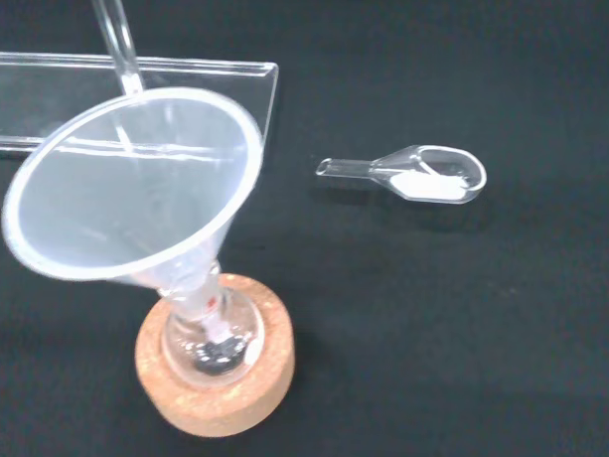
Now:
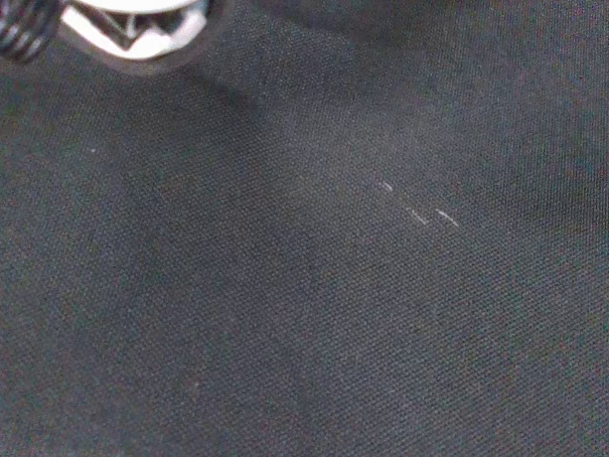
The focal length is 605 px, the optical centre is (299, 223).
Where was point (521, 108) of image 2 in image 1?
[540, 243]
